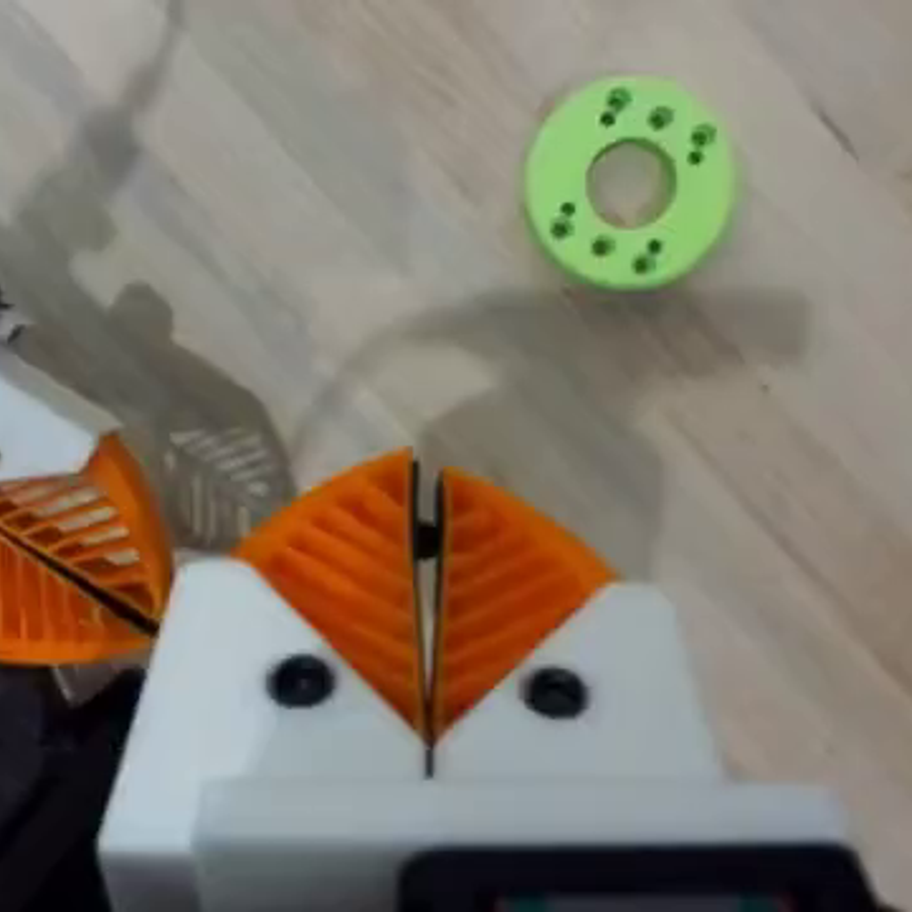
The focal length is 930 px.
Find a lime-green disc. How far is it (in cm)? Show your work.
Location: (627, 110)
Opposite edges: (553, 259), (704, 109)
Size in the image = sqrt((704 - 553)^2 + (259 - 109)^2) = 213 px
Physical size ≈ 8.6 cm
Depth = focal length * physical size / size in the image = 930 * 8.6 / 213 = 37.5 cm
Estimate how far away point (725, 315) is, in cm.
41.2
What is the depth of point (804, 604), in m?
0.428
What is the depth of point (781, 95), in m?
0.398
